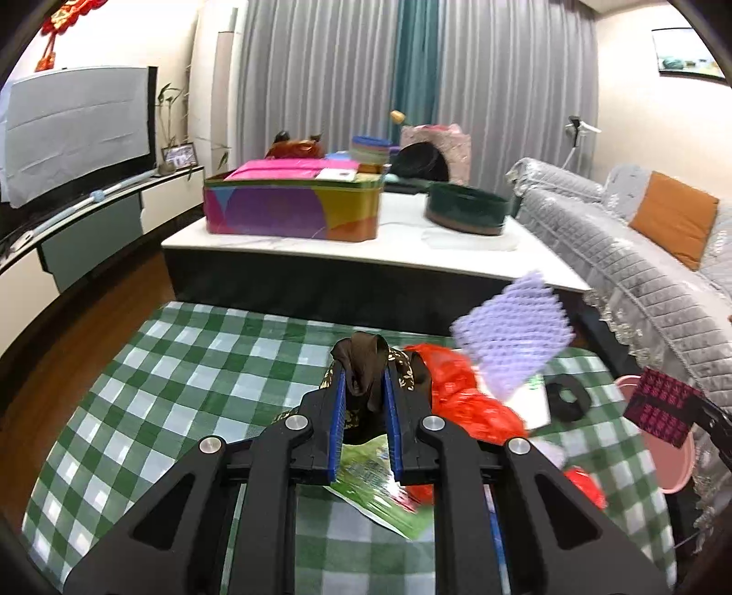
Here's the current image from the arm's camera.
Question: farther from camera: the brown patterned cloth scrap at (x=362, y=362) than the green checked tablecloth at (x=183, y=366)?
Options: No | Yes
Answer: No

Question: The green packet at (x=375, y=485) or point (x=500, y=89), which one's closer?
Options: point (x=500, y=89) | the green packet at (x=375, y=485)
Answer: the green packet at (x=375, y=485)

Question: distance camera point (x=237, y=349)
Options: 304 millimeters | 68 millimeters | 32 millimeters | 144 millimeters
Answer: 304 millimeters

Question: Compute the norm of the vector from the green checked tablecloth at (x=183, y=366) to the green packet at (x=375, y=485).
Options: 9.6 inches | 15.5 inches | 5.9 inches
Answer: 9.6 inches

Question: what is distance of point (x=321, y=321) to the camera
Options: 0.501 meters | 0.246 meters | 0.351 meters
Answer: 0.351 meters

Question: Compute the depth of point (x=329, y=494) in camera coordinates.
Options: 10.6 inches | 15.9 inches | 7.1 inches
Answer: 7.1 inches

